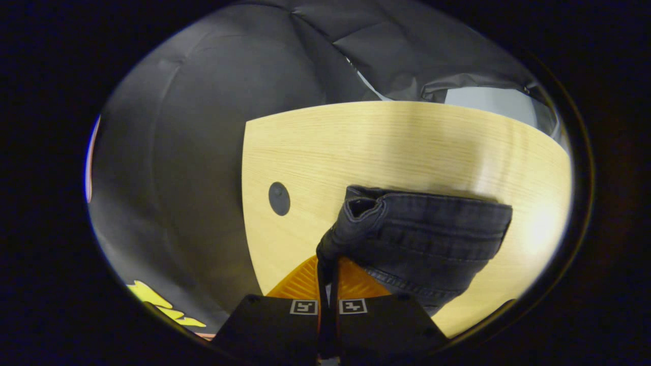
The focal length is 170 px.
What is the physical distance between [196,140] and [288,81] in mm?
235

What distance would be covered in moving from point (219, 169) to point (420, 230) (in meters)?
0.327

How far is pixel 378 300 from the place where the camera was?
0.205ft

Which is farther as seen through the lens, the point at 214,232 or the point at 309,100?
the point at 309,100

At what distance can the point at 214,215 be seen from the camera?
271 millimetres

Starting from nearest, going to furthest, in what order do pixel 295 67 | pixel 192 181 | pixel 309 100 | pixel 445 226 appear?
pixel 445 226 → pixel 192 181 → pixel 295 67 → pixel 309 100

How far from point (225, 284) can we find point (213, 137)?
1.343 feet

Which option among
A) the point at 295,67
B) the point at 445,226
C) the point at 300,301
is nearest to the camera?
the point at 300,301

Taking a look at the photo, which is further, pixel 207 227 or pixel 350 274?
pixel 207 227

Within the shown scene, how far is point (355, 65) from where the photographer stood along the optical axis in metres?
0.386

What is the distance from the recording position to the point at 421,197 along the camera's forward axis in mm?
110

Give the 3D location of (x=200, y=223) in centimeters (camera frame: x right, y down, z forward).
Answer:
(-24.7, 8.1, 24.3)

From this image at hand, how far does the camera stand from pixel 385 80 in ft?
1.405

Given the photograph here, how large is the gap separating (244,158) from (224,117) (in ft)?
0.342

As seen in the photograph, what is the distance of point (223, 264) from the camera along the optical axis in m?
0.295

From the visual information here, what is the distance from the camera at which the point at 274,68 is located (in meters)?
0.240

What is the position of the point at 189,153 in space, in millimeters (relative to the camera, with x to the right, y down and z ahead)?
(-233, -65, 200)

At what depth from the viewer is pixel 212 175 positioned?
0.253 meters

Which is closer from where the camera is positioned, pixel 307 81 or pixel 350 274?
pixel 350 274

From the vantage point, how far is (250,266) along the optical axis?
375 millimetres

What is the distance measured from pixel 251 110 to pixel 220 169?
146 mm

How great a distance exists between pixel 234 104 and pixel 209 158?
12.4cm

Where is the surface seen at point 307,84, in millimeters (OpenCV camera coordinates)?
(-46, -280, 319)
